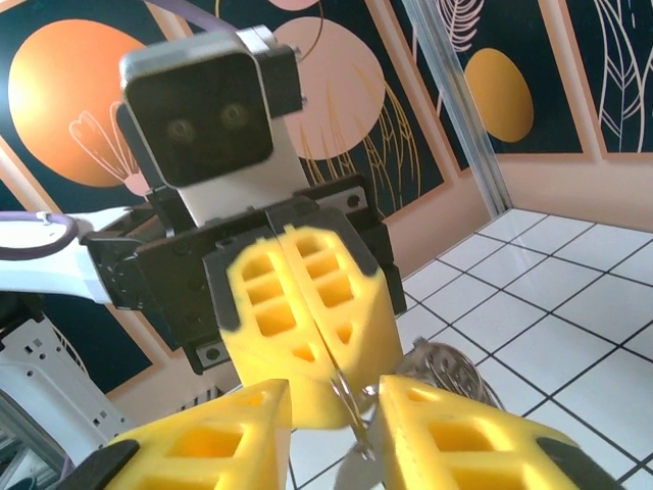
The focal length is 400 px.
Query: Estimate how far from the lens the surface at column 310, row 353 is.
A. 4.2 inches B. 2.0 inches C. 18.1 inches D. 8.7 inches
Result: A
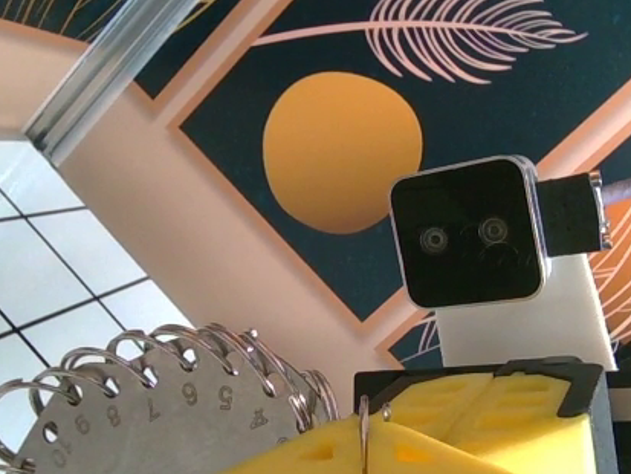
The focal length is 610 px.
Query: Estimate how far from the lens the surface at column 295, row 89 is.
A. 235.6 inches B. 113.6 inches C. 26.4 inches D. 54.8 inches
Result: C
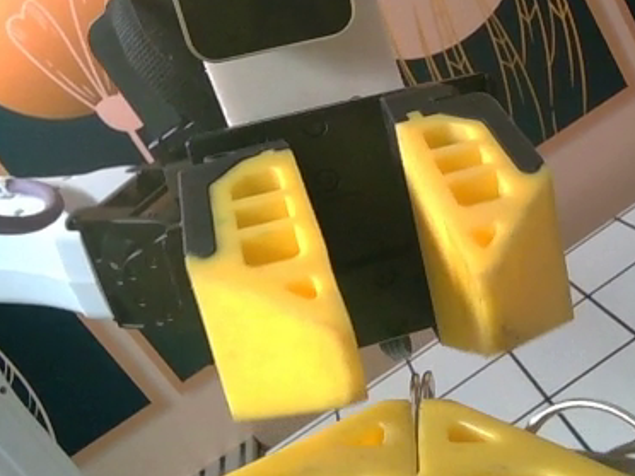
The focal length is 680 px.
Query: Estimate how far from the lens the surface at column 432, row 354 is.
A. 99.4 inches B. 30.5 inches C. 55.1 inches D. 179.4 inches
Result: B
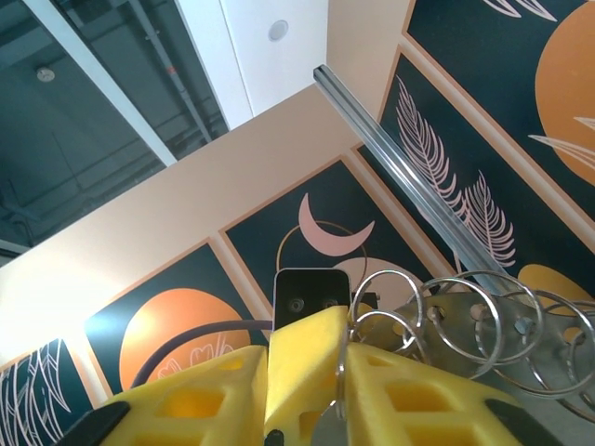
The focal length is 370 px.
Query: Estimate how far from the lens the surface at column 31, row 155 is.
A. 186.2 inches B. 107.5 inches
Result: B
